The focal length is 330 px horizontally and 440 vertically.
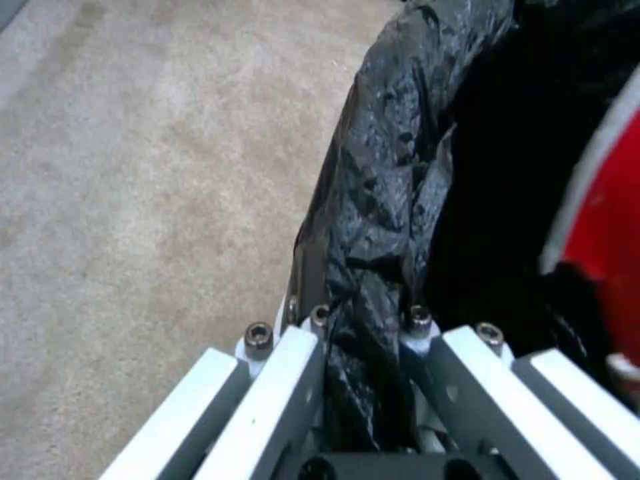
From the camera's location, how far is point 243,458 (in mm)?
60

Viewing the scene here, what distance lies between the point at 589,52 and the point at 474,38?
0.070 metres

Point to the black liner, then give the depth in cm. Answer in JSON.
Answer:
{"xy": [373, 220], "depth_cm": 10.5}

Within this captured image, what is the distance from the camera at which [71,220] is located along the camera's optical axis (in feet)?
1.439

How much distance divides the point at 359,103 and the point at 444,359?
0.069m

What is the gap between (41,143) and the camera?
485 millimetres

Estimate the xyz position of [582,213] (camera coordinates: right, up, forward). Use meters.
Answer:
(0.152, 0.011, 0.190)

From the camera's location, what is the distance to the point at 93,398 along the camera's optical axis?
0.346 meters

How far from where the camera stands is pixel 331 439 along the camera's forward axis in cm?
9.6

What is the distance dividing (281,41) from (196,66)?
0.245m

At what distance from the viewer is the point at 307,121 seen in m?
0.700

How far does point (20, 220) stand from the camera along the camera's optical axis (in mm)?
419

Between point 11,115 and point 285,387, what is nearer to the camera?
point 285,387

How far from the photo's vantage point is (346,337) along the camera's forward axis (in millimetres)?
97

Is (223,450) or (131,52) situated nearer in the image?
(223,450)

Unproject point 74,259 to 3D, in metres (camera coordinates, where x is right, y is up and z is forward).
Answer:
(-0.318, -0.020, 0.414)

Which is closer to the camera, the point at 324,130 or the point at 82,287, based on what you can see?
the point at 82,287

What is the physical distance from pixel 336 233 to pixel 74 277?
434 millimetres
